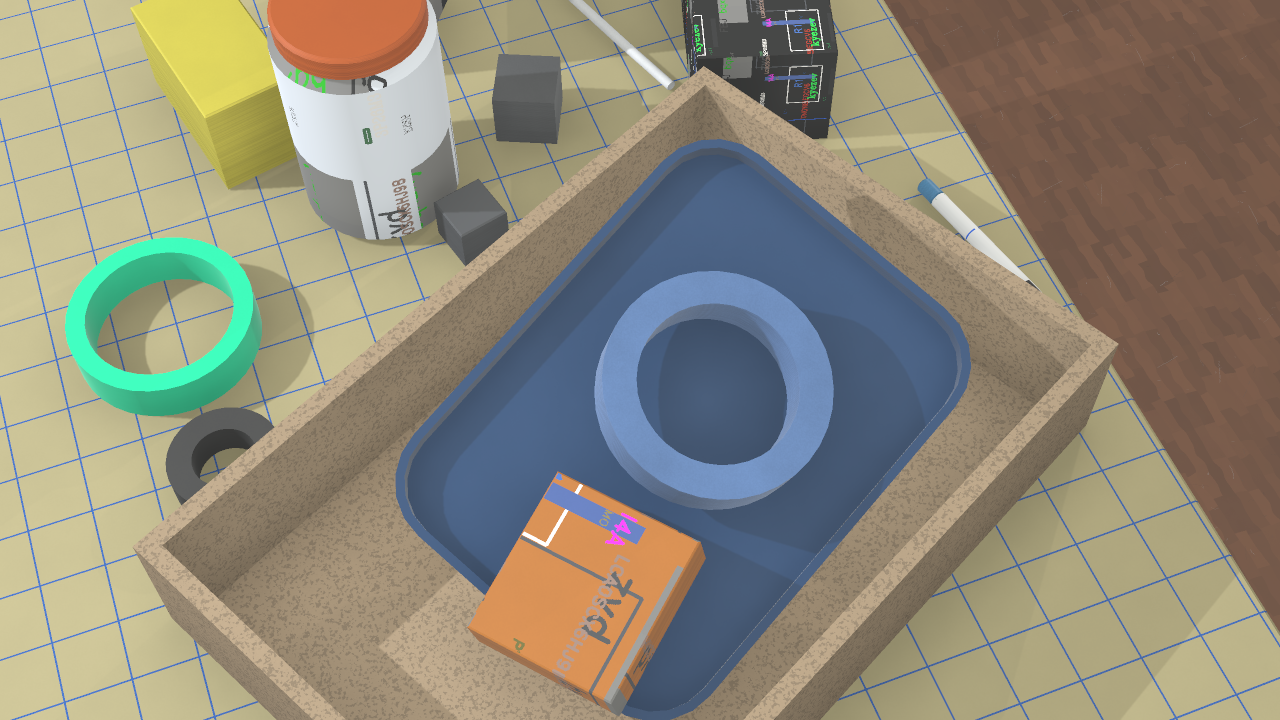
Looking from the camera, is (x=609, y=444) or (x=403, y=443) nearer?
(x=609, y=444)

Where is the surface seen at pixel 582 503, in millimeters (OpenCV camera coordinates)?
(-26, 64, 789)

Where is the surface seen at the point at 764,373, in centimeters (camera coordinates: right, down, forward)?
(5.9, 0.6, 83.3)

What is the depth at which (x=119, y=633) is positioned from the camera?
83.2cm

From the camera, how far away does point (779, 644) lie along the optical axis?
82.3 centimetres

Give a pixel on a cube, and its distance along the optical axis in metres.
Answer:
[470,220], 0.928 metres

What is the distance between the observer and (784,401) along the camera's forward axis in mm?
830

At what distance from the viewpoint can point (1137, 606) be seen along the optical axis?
32.90 inches

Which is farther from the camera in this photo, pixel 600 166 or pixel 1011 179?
pixel 1011 179

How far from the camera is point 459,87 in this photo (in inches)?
40.01

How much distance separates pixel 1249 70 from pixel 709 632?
49.77 inches

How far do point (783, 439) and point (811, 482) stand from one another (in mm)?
38

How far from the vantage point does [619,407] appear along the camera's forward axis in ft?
2.582

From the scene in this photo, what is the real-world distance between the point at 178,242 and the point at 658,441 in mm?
305

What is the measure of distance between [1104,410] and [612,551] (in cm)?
28.1

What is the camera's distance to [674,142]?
92.8cm

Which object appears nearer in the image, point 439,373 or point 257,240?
point 439,373

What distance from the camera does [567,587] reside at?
77.4cm
